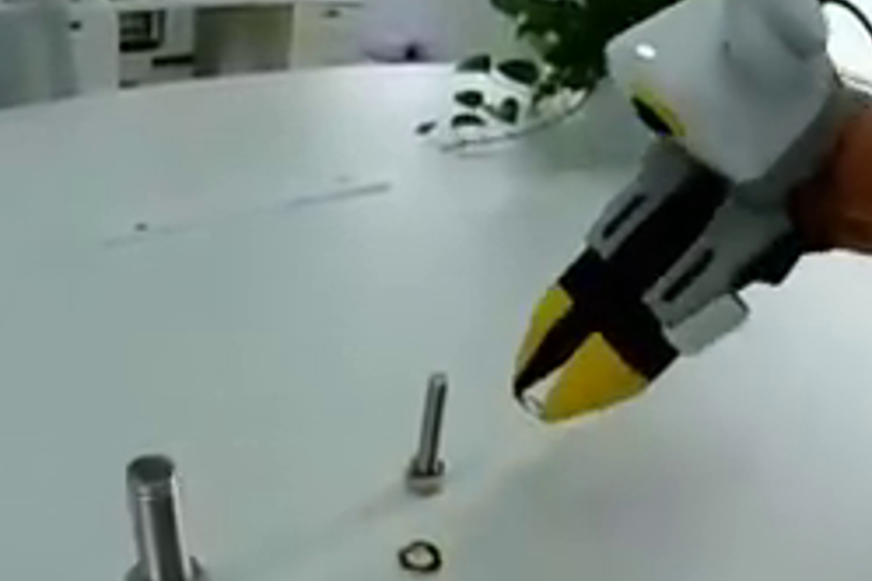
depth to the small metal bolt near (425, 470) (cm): 36
